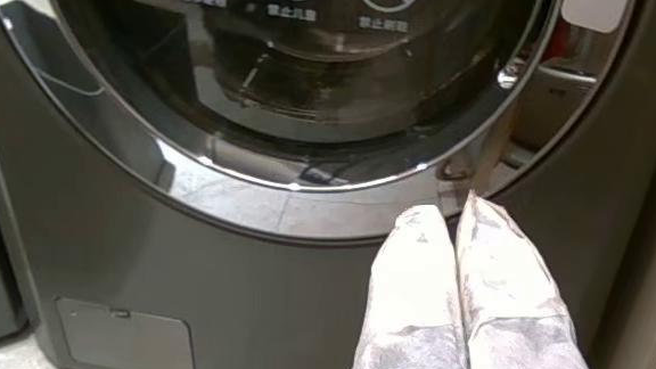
Q1. Taking depth into account, what's the distance between the surface at 526,163 and the surface at 103,7?
A1. 39.5 cm

Q2. How far do you reckon the surface at 275,334 is from the surface at 630,224?
A2. 40.4 cm

Q3. What depth would a depth sensor at the camera report for the surface at 103,7?
A3. 66.1 cm

Q4. I want to know how far the surface at 138,345 is from the camera.
A4. 88.1 cm

Q5. How far into the scene is the surface at 620,146, counting from the camera?
A5. 66.2 cm

Q6. Nearer to camera: the surface at 526,163, or the surface at 275,334?
A6. the surface at 526,163

Q7. Straight-line distance, the surface at 138,345 to the surface at 620,146?
A7. 58.6 cm

